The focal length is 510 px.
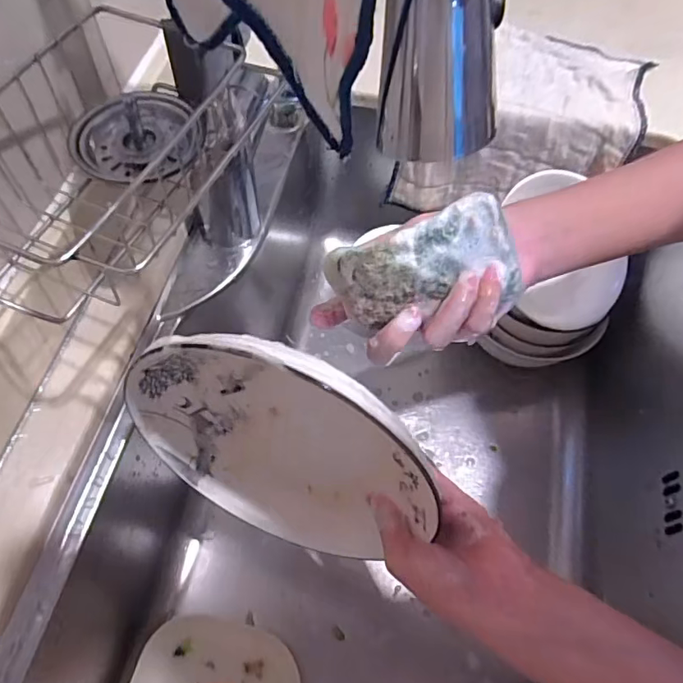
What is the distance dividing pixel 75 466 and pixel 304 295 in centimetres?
36.1

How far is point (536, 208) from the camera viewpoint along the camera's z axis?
338 millimetres

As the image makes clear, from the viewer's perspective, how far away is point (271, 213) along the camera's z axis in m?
0.473

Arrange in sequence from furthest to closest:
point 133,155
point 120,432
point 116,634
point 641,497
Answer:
point 641,497, point 116,634, point 120,432, point 133,155

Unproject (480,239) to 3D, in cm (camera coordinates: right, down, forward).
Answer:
(7.3, -5.3, 29.3)

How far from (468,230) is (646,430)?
328mm

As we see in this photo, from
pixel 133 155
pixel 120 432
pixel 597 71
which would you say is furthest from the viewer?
pixel 597 71

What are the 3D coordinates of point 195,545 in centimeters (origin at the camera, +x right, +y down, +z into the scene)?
(-14.8, 20.6, 48.2)

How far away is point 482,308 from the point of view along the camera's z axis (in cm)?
29.3

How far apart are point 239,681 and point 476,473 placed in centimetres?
30.6

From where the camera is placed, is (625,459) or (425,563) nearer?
(425,563)

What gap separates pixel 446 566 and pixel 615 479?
0.944ft

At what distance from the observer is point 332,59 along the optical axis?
179 mm

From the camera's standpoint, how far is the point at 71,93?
1.155 ft

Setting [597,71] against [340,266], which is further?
[597,71]

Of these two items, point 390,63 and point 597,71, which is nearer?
point 390,63

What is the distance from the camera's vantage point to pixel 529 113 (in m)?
0.521

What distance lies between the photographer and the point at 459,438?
1.851 feet

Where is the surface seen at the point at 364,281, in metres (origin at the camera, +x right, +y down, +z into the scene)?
(0.010, -0.031, 0.294)

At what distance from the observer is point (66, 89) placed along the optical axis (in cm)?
35.0

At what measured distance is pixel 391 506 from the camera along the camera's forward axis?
0.316 metres

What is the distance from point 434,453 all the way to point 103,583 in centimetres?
35.7

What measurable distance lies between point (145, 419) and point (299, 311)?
0.311m
